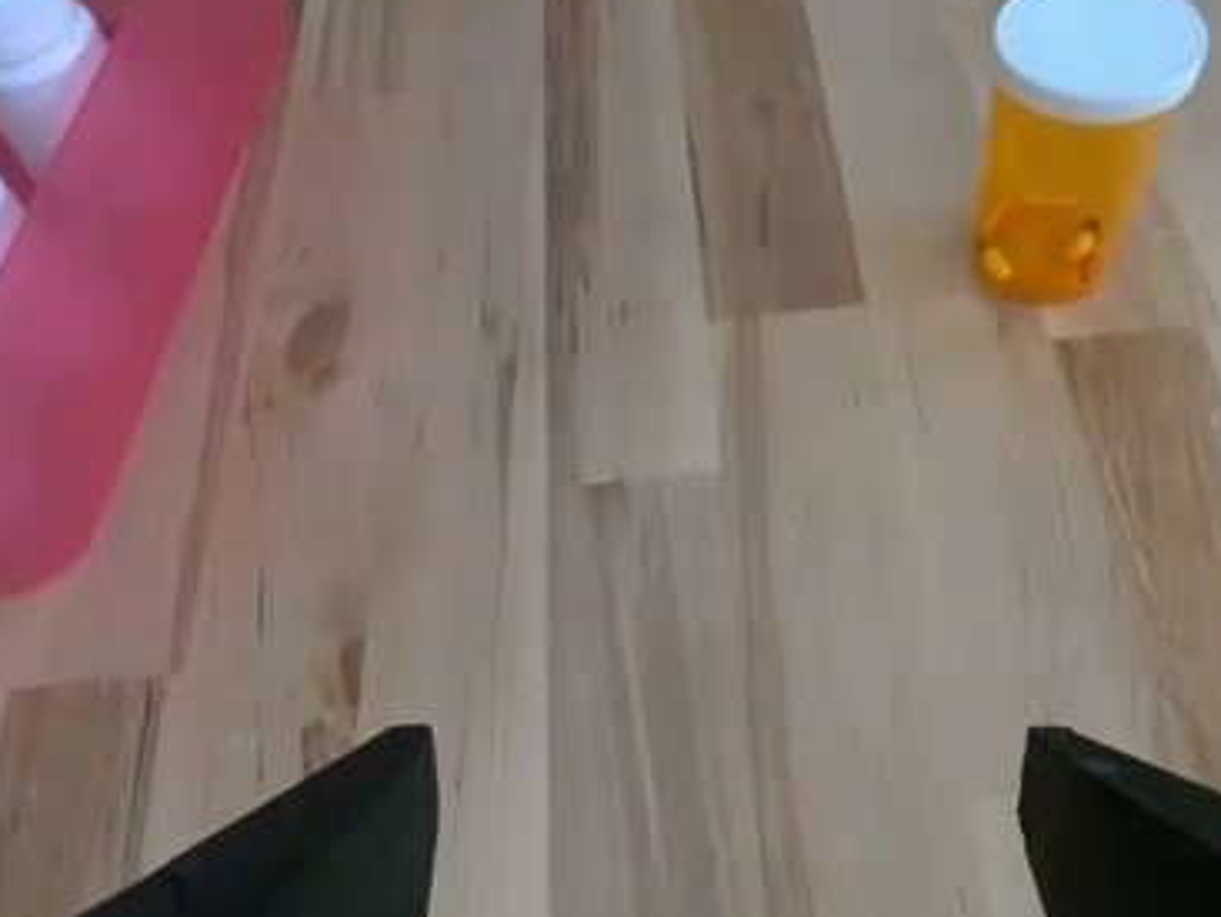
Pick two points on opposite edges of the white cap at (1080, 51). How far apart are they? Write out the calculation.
Physical size ≈ 4.5 cm
Endpoints: (999, 51), (1205, 51)
Size in pixels = 1205 - 999 = 206 px
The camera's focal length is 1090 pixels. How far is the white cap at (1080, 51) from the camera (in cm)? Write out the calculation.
Depth = focal length · physical size / size in pixels = 1090 · 4.5 / 206 = 23.8 cm
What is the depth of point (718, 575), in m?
0.26
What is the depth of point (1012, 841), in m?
0.22
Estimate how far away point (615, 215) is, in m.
0.32
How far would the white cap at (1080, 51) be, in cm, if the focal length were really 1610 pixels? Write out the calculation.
Depth = focal length · physical size / size in pixels = 1610 · 4.5 / 206 = 35.2 cm
